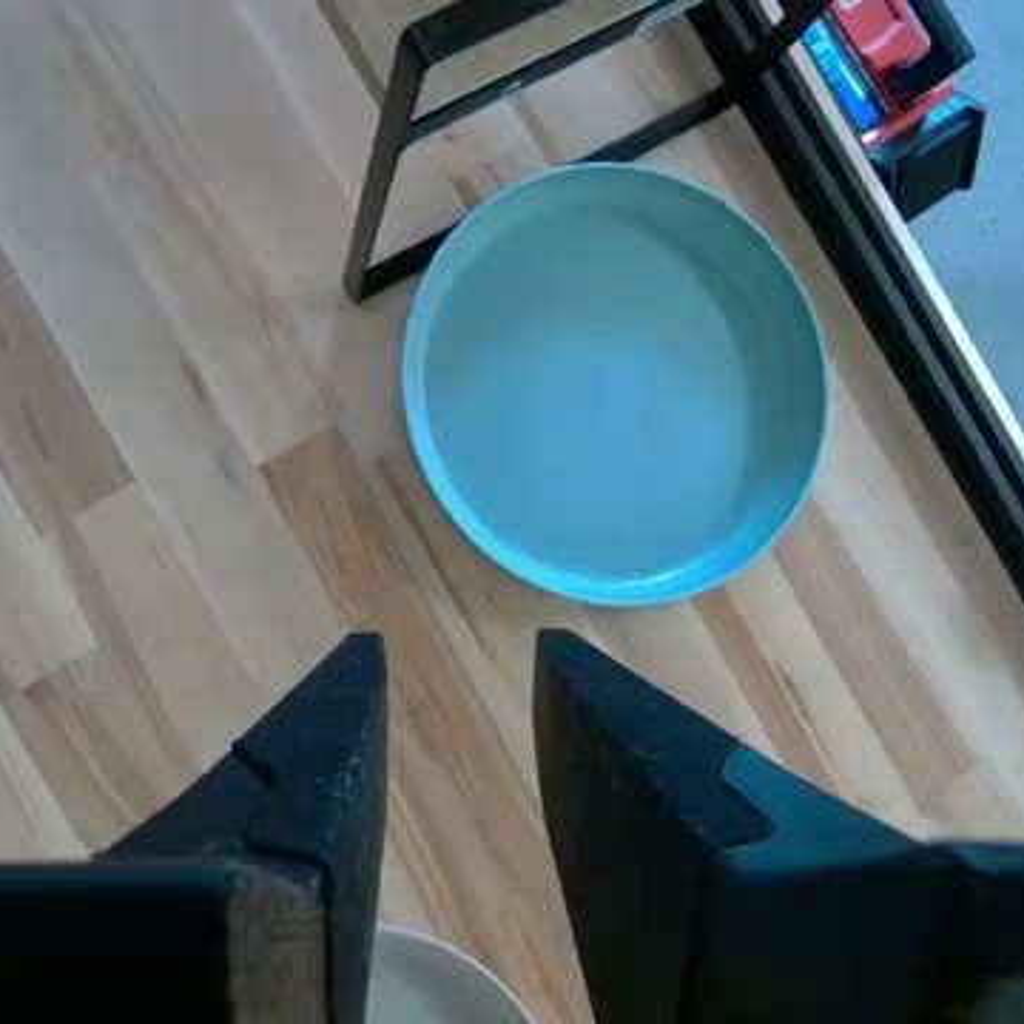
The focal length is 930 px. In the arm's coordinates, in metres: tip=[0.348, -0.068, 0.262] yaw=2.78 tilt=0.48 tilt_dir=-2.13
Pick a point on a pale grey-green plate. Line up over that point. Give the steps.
Pale grey-green plate: at (618, 382)
Going straight down, the gripper lands at: (337, 633)
Gap right in the picture ≈ 0.122 m
Gap up in the picture ≈ 0.108 m
Picture right, in the arm's axes = (cos(yaw), sin(yaw)) = (cos(2.78), sin(2.78)) = (-0.935, 0.354)
Picture up, in the arm's axes = (-sin(yaw), cos(yaw)) = (-0.354, -0.935)
Move = gap right × picture right + gap up × picture up = 0.122 × (-0.935, 0.354) + 0.108 × (-0.354, -0.935) = (-0.152, -0.058) m
Target = tip + move = (0.348, -0.068) + (-0.152, -0.058) = (0.196, -0.126) m
Distance to move = √((-0.152)² + (-0.058)²) = 0.163 m
Already lined up (within 0.02 m)? 0.163 ≥ 0.02, so no
